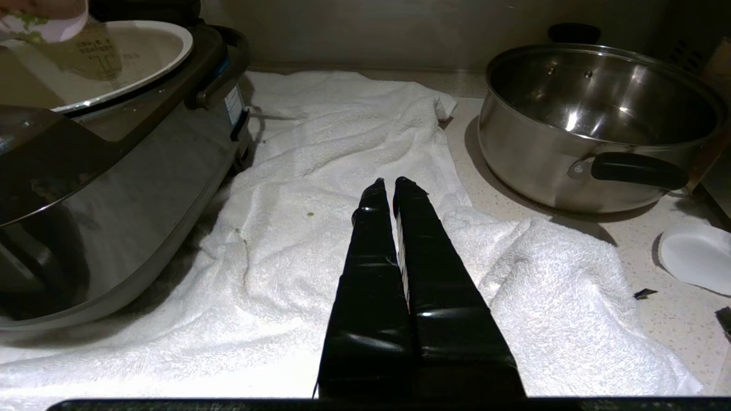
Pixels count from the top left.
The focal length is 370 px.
Depth to the steel pan at pixel 600,125, please. I need it in cm.
=> The estimated depth of the steel pan at pixel 600,125 from the camera is 47.7 centimetres.
how far is the steel pan at pixel 600,125 from the rumpled white towel at pixel 320,172 in real life
I need it in cm.
=> The distance of the rumpled white towel at pixel 320,172 from the steel pan at pixel 600,125 is about 36.6 centimetres.
From the camera, how far is the rumpled white towel at pixel 320,172? I need it in cm.
=> Along the camera's viewing axis, the rumpled white towel at pixel 320,172 is 44.1 centimetres out.
